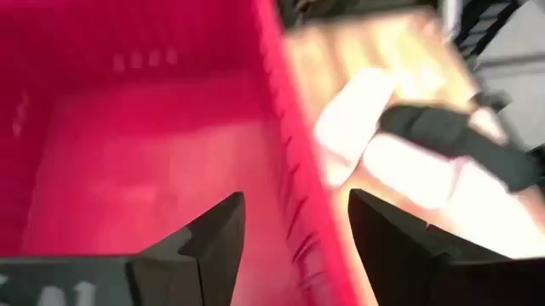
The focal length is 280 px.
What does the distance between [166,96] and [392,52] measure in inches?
18.80

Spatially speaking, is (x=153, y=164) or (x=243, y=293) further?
(x=153, y=164)

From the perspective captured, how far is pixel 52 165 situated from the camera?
0.466 m

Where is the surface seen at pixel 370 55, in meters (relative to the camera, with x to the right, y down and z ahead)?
(0.205, -0.213, 0.582)

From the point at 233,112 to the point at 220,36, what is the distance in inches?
5.44

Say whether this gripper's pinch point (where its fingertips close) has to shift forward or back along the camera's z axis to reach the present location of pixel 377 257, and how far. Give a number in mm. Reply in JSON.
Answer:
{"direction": "back", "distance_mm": 27}

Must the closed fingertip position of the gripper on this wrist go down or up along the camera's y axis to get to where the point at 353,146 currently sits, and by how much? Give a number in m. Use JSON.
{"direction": "up", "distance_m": 0.033}

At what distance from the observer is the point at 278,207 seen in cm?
43.4

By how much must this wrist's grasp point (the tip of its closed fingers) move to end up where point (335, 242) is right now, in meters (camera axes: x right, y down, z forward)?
(0.039, 0.051, 0.112)

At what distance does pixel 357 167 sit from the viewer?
462 mm

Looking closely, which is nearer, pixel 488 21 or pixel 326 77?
pixel 326 77

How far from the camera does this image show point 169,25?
462mm

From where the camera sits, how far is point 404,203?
0.429 meters

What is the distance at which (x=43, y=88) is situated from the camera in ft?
1.651

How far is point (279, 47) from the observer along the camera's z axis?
321 mm

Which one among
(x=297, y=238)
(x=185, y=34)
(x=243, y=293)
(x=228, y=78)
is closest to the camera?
(x=297, y=238)

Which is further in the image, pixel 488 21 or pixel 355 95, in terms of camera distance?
pixel 488 21

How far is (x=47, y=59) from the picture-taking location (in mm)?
479

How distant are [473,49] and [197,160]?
32.42 inches

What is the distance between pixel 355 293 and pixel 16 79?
0.589m

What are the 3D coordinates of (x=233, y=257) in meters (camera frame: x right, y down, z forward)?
(-0.013, 0.032, 0.086)

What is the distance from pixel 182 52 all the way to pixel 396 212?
521mm

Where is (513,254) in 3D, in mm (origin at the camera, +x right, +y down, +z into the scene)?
(327, 136, 374)

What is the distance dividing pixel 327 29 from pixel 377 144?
32.4cm

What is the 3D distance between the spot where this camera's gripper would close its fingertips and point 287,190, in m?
0.232

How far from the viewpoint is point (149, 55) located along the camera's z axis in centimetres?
50.5

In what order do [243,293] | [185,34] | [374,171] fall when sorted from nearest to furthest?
[243,293], [374,171], [185,34]
